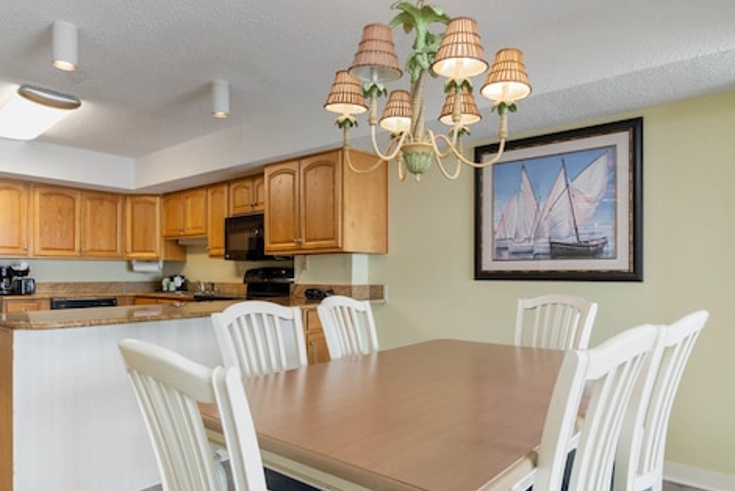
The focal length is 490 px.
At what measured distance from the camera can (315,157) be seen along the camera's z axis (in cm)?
374

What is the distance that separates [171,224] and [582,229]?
4.20 m

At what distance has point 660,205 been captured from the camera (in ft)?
8.68

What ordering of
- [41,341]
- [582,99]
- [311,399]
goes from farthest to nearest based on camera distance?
[582,99], [41,341], [311,399]

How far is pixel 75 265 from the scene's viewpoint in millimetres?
5222

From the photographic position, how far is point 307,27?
2436mm

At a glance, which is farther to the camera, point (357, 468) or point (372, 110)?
point (372, 110)

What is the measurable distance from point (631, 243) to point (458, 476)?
2281mm

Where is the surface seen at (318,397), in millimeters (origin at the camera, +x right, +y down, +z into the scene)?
(-141, 437, 1381)

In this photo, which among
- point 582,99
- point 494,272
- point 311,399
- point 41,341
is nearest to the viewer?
point 311,399

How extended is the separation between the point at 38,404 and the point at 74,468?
1.19 feet

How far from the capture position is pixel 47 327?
2059mm

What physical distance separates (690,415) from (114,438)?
2942 mm

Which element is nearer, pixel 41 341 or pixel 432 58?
pixel 432 58

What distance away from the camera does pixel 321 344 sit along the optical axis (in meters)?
3.68

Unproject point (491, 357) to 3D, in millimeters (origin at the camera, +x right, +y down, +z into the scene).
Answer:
(514, 466, 2014)

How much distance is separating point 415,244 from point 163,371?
3.00 m

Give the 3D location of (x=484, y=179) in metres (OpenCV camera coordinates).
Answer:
(0.77, -0.43, 3.29)

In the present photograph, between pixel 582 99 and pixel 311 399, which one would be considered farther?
pixel 582 99

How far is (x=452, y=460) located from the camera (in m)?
0.93

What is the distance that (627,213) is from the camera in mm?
2710

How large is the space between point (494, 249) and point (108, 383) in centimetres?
237

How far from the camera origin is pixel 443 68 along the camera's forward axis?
1.58 meters
